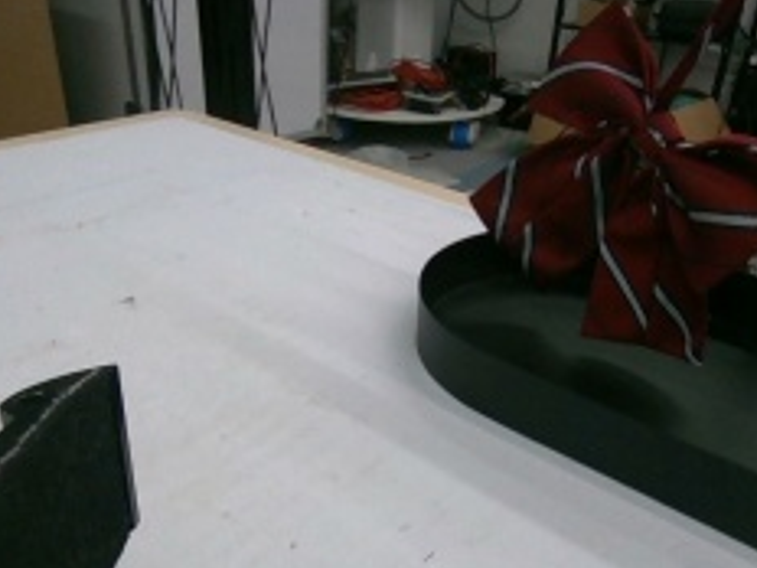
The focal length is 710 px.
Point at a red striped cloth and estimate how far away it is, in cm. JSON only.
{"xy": [641, 210], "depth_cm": 29.9}
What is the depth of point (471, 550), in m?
0.235
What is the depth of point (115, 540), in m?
0.086
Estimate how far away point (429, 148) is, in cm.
288.5
